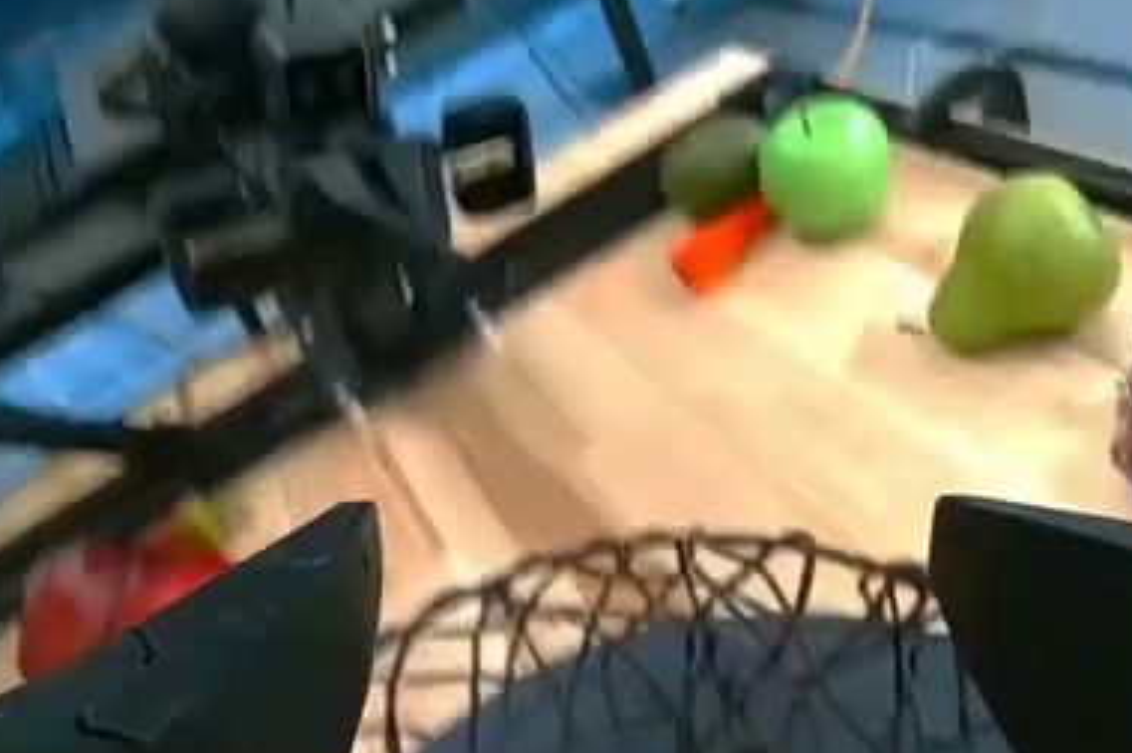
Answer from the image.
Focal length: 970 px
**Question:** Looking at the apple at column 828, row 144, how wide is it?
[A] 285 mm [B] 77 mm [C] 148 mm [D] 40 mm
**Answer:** B

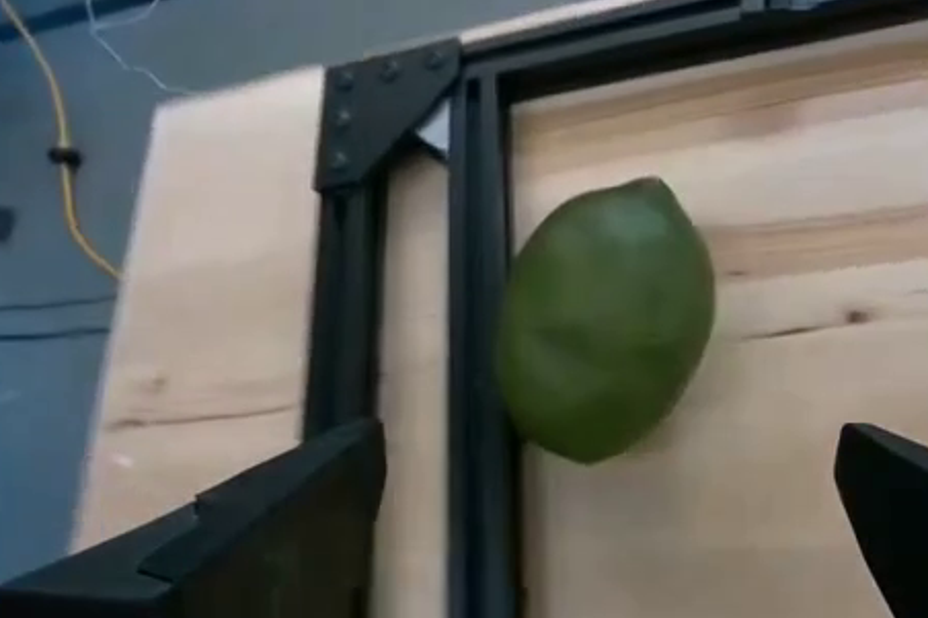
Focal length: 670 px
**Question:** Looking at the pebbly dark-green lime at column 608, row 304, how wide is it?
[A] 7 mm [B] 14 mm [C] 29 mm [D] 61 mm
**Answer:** D

